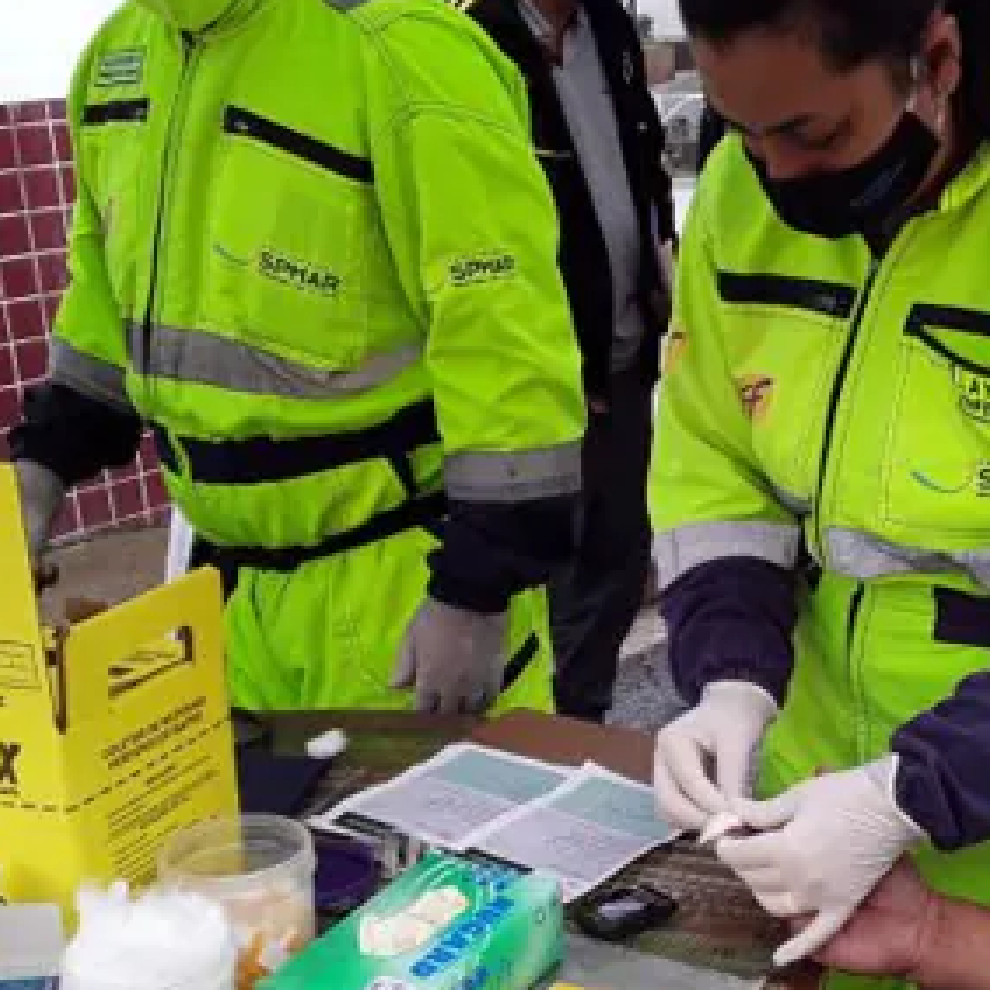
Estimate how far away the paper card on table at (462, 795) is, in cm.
163.0
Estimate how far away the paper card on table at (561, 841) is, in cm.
156.1
